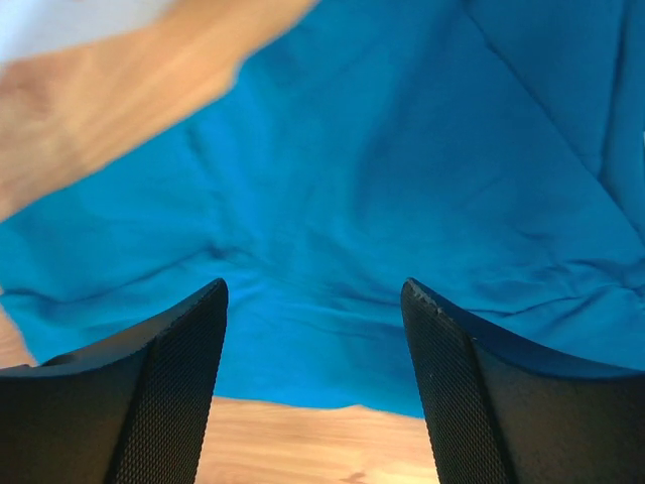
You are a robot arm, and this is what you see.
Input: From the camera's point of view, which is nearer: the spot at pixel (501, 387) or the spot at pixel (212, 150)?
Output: the spot at pixel (501, 387)
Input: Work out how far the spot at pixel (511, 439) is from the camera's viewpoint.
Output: 6.7 centimeters
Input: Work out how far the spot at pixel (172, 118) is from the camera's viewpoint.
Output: 24.7 centimeters
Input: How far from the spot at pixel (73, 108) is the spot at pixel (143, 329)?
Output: 27.7 centimeters
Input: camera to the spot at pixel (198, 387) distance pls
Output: 11.3 centimeters
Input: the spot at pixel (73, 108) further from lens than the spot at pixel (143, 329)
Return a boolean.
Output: true
